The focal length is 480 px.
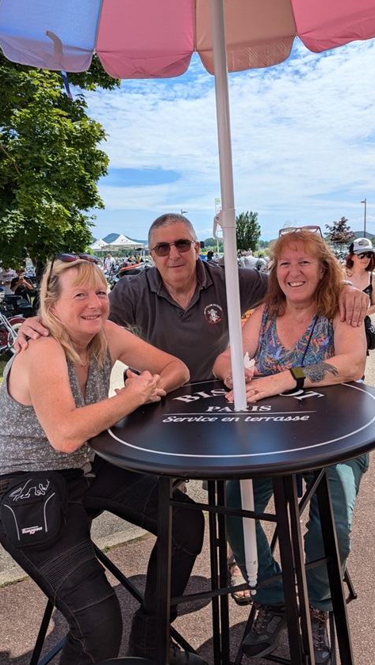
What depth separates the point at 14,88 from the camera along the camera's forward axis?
30.9 ft

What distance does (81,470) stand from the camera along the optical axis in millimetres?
1944

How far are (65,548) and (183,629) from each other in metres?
0.91

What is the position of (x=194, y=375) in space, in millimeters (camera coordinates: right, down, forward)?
(41, 246, 2738)

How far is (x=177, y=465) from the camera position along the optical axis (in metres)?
1.25

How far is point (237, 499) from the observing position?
1948 mm

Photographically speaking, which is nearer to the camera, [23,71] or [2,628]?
[2,628]

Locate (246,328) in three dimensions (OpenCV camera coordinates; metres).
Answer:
(0.30, -0.02, 2.44)

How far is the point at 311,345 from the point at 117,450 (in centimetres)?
113

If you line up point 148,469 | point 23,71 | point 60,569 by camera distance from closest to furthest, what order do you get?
point 148,469 < point 60,569 < point 23,71

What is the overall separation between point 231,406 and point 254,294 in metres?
1.28

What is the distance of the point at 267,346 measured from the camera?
232 centimetres

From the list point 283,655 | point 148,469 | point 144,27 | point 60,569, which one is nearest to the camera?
point 148,469

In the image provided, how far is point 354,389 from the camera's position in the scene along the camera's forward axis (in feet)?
6.13

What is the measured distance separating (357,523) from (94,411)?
6.70 feet

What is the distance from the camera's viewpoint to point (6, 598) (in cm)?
240

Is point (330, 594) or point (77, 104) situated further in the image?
point (77, 104)

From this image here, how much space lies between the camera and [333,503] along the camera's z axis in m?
1.84

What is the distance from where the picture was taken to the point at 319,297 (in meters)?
2.24

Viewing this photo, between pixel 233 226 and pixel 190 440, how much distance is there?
0.71 m

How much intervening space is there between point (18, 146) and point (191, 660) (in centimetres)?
933

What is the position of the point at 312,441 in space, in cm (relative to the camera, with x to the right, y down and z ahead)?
(34, 30, 132)
